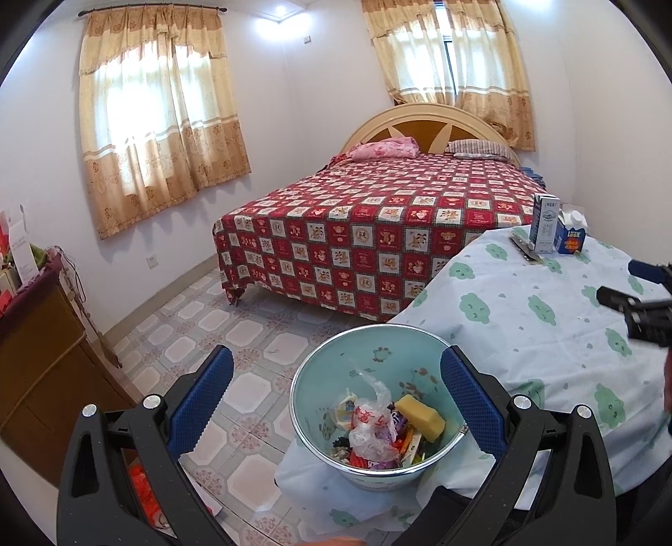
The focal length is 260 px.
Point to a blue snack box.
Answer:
(569, 242)

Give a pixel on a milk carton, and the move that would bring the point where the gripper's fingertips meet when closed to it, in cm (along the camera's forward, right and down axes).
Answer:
(544, 223), offset (29.0, 45.1, -15.0)

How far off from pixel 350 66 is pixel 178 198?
2.289m

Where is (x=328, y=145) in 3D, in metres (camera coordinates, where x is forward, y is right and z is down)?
(2.838, -0.100, -1.571)

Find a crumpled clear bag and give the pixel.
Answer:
[370,424]

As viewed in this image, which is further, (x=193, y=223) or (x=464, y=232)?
(x=193, y=223)

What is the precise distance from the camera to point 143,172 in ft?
4.556

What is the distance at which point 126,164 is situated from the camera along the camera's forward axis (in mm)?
1252

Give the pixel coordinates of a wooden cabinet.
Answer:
[38,357]

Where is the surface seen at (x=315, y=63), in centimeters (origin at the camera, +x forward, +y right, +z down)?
(231.7, -25.0, -253.9)

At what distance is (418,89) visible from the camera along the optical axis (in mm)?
2078

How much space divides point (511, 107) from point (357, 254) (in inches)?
92.16

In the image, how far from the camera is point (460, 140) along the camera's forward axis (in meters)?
2.113

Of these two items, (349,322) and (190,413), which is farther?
(349,322)

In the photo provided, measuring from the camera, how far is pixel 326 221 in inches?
37.35

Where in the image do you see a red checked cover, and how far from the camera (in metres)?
(378, 235), 0.872 metres

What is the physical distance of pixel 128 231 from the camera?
55.82 inches

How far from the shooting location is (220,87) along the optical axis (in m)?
1.761

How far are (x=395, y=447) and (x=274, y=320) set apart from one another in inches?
47.17

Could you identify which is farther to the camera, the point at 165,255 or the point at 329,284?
the point at 165,255

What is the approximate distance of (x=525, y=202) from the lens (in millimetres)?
730

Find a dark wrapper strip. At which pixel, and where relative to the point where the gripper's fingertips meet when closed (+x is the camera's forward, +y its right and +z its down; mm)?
(525, 250), offset (314, 403, -90)

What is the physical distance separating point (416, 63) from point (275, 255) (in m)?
2.483
